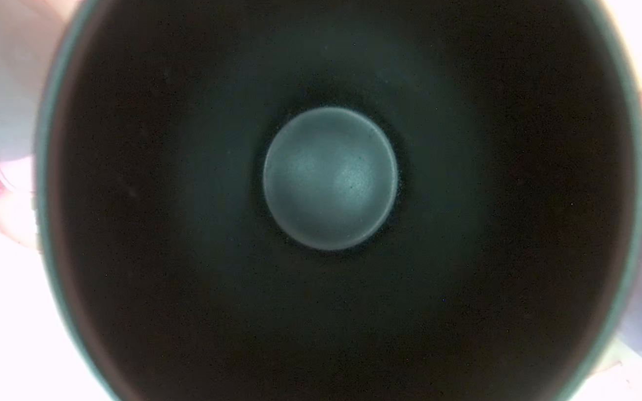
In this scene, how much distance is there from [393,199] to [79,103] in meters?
0.107

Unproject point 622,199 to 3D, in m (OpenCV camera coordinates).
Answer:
(0.050, 0.000, 0.054)

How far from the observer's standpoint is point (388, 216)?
136 millimetres

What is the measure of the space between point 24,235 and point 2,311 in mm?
38

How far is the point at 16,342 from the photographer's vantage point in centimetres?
16.5

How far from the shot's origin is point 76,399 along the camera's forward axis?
16.5 cm

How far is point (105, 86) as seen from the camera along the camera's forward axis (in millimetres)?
62

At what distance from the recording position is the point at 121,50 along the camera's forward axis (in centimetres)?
6.2

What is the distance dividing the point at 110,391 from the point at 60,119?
0.042 m

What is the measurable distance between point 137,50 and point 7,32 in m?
0.103

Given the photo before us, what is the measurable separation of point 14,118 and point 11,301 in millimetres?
88

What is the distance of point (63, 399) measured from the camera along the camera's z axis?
16.5 centimetres

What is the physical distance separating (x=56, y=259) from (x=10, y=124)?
0.424ft

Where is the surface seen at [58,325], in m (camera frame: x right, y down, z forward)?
(-0.133, 0.059, 0.165)

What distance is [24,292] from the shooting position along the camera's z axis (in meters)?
0.165

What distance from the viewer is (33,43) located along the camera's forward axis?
136 millimetres

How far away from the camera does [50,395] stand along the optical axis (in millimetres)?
165

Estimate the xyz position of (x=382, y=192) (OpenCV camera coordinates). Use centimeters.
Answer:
(2.6, -0.3, 13.7)
